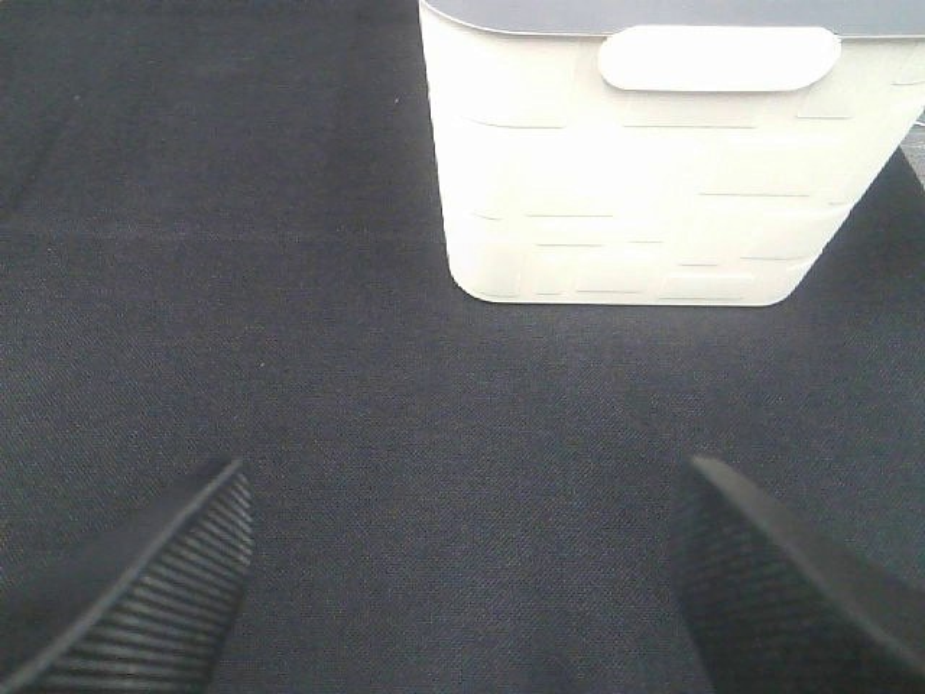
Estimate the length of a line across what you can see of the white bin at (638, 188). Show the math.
Physical span ≈ 20.1 cm
Opposite edges: (435, 153), (892, 153)
Apparent span = 892 - 435 = 457 px
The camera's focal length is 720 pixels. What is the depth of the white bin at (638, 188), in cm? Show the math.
Distance = focal length * physical span / apparent span = 720 * 20.1 / 457 = 31.7 cm
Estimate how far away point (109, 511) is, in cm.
34.0
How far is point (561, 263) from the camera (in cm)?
38.5
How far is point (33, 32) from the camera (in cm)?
58.0
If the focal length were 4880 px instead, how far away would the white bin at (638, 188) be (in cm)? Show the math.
Distance = focal length * physical span / apparent span = 4880 * 20.1 / 457 = 214.6 cm
